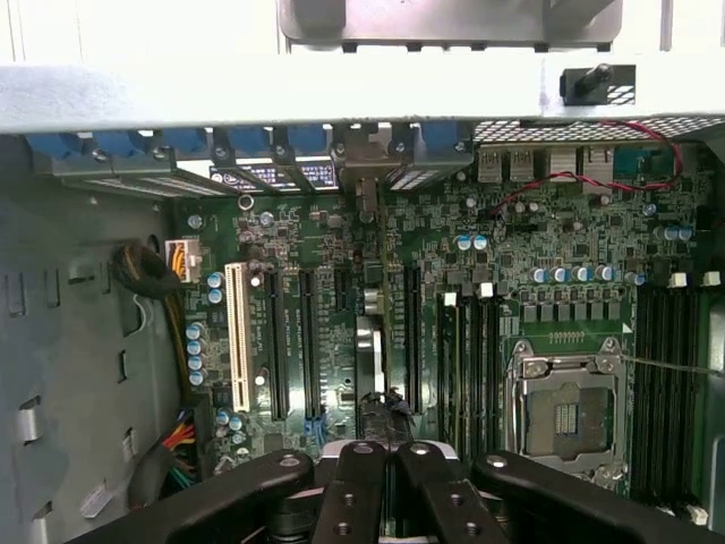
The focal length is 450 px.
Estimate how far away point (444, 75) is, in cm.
11.0
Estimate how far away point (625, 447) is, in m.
0.279
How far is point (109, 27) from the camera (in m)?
0.264
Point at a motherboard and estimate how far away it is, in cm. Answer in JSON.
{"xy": [467, 308], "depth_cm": 26.5}
